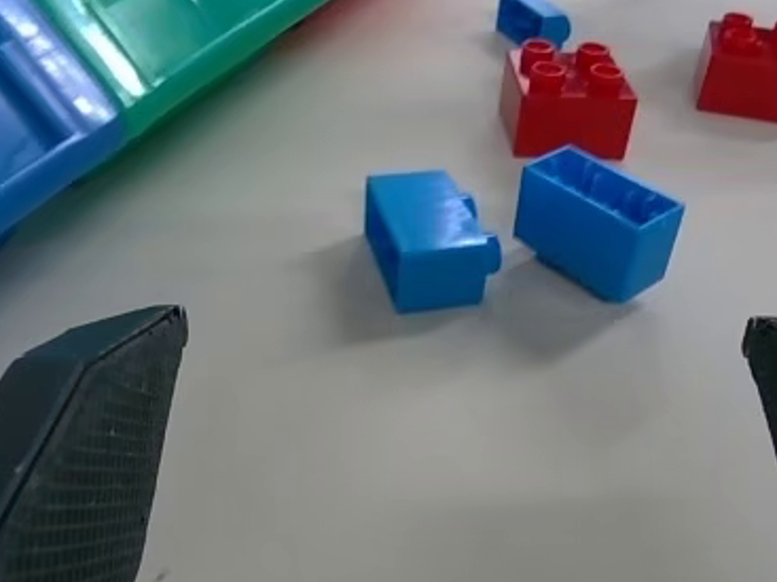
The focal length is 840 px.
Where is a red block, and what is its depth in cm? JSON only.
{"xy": [756, 73], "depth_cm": 25.2}
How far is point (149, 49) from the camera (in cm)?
19.2
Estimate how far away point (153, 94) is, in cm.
18.7
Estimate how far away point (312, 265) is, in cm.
19.2
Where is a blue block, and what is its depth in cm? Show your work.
Location: (591, 221)
Edge pixels: (521, 187), (668, 264)
Apparent size = sqrt((668 - 521)^2 + (264 - 187)^2) = 166 px
Real size: about 3.6 cm
Depth = focal length * real size / apparent size = 840 * 3.6 / 166 = 18.2 cm
